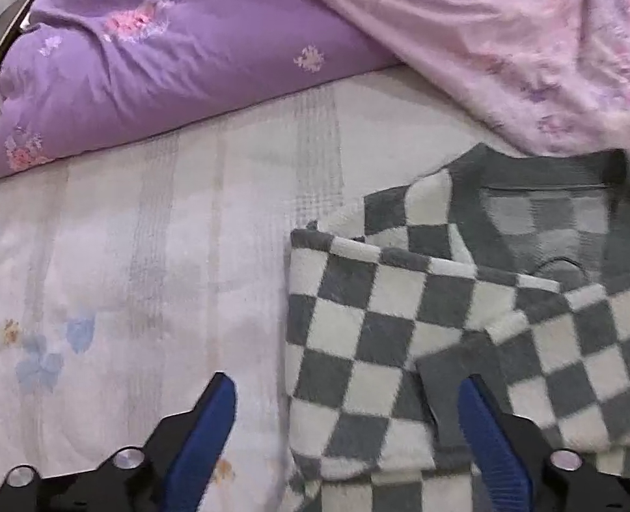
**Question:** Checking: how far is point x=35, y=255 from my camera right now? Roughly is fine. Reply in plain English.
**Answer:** The depth at point x=35, y=255 is 518 mm.

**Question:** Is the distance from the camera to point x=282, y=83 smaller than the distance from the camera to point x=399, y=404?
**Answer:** No

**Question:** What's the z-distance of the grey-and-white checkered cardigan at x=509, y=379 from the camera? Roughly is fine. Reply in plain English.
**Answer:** The distance between the lens and the grey-and-white checkered cardigan at x=509, y=379 is 319 mm.

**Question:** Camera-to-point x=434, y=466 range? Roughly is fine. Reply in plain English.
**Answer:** From where the picture was taken, point x=434, y=466 is about 311 mm away.

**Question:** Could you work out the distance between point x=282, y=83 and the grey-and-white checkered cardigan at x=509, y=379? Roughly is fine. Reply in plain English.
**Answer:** Between point x=282, y=83 and the grey-and-white checkered cardigan at x=509, y=379, the distance is 425 mm.

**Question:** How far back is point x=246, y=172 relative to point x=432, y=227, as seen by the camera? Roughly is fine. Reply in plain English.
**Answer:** How much farther point x=246, y=172 is than point x=432, y=227 from the camera: 91 mm.

